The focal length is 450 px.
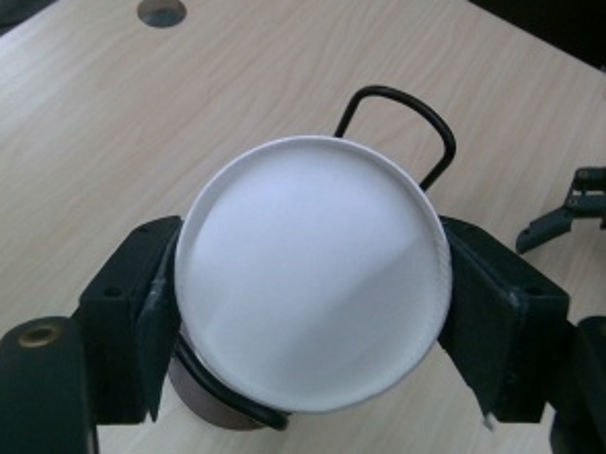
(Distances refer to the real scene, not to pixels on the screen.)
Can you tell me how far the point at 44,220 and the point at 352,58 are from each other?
32.2 cm

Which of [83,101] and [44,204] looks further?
[83,101]

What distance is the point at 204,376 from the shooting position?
0.17 m

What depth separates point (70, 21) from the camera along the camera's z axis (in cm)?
40.5

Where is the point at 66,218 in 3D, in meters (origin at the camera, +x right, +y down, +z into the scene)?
(-0.179, -0.006, 0.322)

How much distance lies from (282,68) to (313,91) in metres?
0.04

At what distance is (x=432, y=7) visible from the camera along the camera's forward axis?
507mm

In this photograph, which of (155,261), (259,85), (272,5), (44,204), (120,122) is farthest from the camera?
(272,5)

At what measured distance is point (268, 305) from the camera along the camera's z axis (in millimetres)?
85

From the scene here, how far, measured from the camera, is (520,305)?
2.82 inches

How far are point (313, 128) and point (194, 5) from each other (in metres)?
0.19

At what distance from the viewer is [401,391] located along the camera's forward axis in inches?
12.54

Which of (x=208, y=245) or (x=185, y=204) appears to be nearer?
(x=208, y=245)

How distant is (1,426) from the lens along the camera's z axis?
48mm

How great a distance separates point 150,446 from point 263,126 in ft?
0.87

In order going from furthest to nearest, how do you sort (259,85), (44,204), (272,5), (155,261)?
(272,5) → (259,85) → (44,204) → (155,261)

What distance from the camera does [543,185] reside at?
0.42m

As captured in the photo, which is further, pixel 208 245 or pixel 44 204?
pixel 44 204

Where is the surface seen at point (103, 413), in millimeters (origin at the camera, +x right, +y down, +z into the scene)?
(-33, 31, 70)

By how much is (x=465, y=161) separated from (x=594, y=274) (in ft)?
0.46

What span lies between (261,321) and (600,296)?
0.39 meters

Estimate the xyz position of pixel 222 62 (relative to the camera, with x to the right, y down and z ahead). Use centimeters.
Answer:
(-7.7, -15.7, 41.7)

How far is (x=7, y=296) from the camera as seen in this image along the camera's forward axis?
0.951 ft
